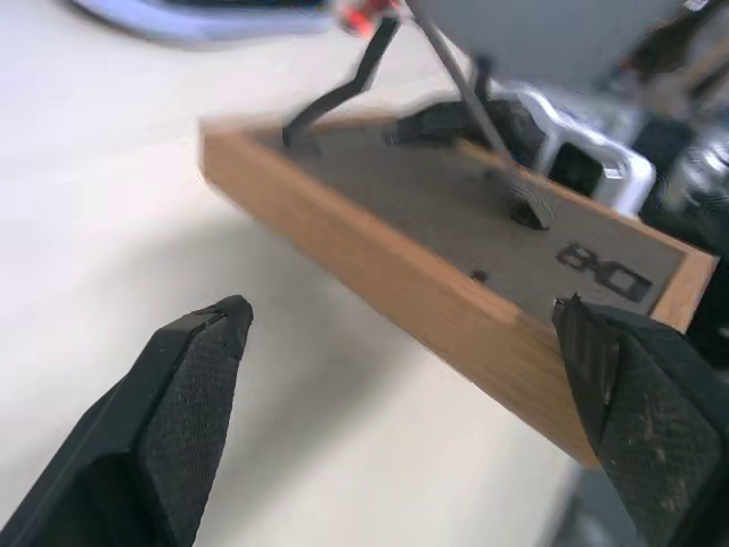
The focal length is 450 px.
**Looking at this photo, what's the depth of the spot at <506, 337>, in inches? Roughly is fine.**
4 in.

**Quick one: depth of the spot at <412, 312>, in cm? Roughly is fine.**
13 cm.

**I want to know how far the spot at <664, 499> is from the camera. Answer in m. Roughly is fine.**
0.06 m.

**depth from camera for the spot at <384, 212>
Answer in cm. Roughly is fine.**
16 cm.

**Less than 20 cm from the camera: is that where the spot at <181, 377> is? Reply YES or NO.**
YES.

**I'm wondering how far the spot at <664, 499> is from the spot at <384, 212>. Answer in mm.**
112 mm.

